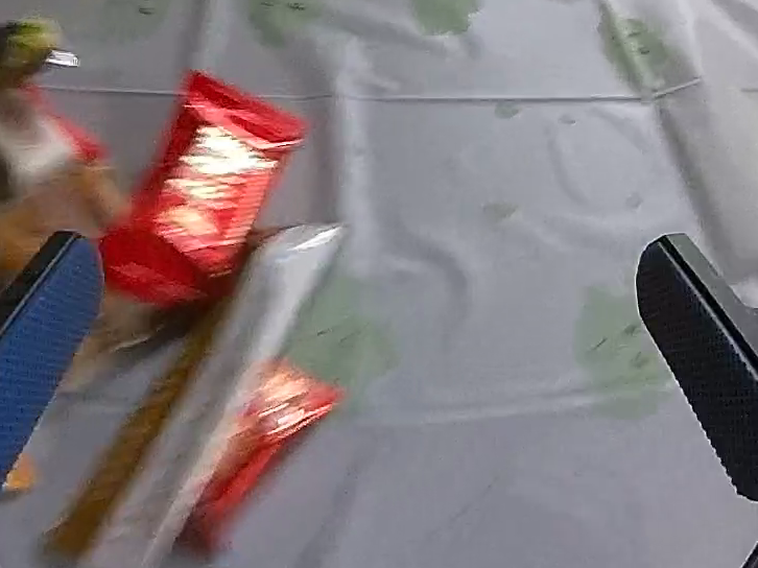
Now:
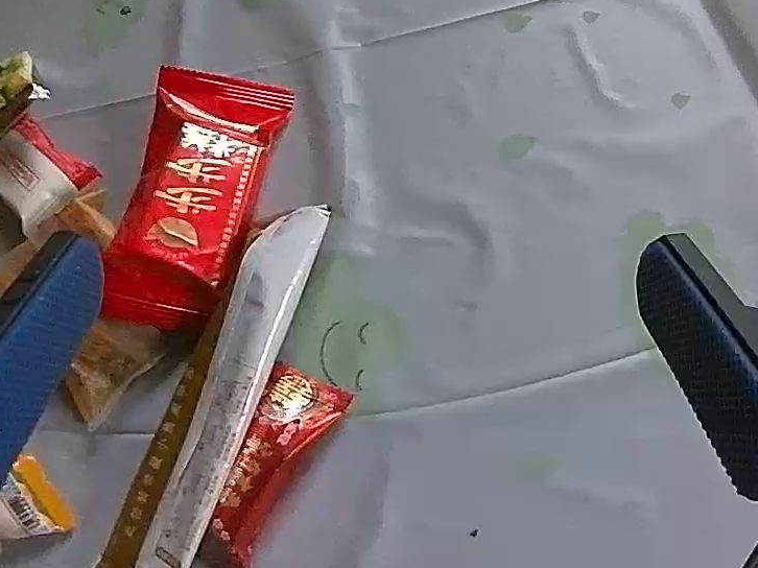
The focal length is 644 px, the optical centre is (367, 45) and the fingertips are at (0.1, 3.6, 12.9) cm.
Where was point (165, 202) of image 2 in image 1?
[177, 192]
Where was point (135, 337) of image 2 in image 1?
[127, 313]
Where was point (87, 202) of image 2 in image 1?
[93, 174]
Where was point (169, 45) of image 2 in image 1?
[184, 53]
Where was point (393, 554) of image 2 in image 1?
[361, 544]
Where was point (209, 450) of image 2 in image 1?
[200, 426]
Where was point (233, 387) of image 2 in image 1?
[232, 371]
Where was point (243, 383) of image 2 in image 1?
[244, 368]
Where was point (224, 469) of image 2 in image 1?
[214, 445]
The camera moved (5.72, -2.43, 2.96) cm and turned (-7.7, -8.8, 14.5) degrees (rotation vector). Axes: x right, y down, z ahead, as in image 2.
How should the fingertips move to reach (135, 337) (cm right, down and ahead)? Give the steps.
Same point in image 1: (127, 313)
Lens distortion: too large to triangulate
Depth ≈ 21.7 cm
Right of the camera ≈ -8.9 cm
Down from the camera ≈ 11.2 cm
From the fingertips = (right, down, depth) − fingertips = (-8.9, 11.2, 21.7) − (0.1, 3.6, 12.9) = (-9.0, 7.6, 8.8) cm
Would closing now pinch that exact spot? no
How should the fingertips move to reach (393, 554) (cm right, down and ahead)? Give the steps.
Same point in image 1: (361, 544)
Lens distortion: too large to triangulate
Depth ≈ 15.9 cm
Right of the camera ≈ 0.8 cm
Down from the camera ≈ 16.4 cm
From the fingertips = (right, down, depth) − fingertips = (0.8, 16.4, 15.9) − (0.1, 3.6, 12.9) = (0.7, 12.8, 3.0) cm
Would closing now pinch that exact spot? no
